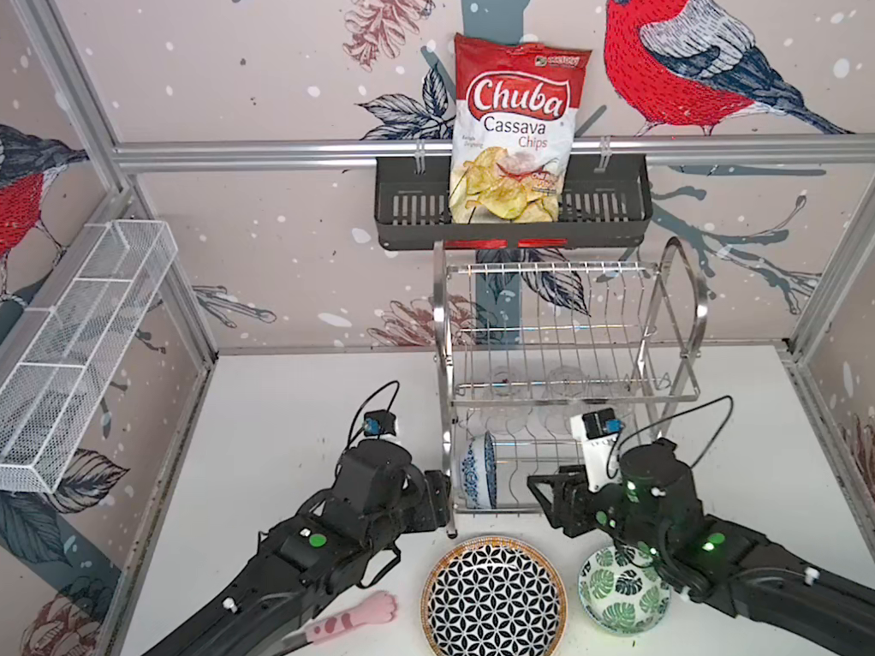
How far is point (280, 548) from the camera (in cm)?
56.2
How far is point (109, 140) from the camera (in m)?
0.925
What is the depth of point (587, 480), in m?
0.717
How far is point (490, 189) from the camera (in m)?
0.894
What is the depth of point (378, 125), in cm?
94.9
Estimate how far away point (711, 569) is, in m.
0.588
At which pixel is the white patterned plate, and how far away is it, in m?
(495, 609), 0.877 m
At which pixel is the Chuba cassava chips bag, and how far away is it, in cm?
(515, 105), 84.3 cm
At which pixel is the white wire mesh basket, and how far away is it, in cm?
(23, 444), 70.6 cm
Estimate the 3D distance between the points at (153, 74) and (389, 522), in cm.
73.9
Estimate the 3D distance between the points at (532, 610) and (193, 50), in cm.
91.5
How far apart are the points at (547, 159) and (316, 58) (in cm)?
35.6
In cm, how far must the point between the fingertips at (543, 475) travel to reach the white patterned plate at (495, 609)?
21.2
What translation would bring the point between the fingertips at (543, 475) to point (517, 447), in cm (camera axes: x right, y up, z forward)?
-1.9, 2.2, 20.1
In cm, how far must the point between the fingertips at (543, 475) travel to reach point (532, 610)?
20.4
